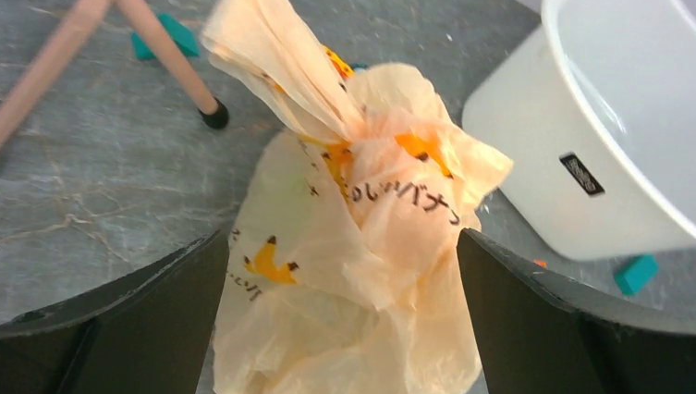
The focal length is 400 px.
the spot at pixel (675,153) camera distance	500 mm
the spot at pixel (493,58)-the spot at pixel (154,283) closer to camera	the spot at pixel (154,283)
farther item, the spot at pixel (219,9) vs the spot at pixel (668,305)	the spot at pixel (668,305)
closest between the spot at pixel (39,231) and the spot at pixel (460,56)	the spot at pixel (39,231)
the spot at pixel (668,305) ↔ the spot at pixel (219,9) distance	599 mm
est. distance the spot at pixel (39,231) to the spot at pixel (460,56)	454 mm
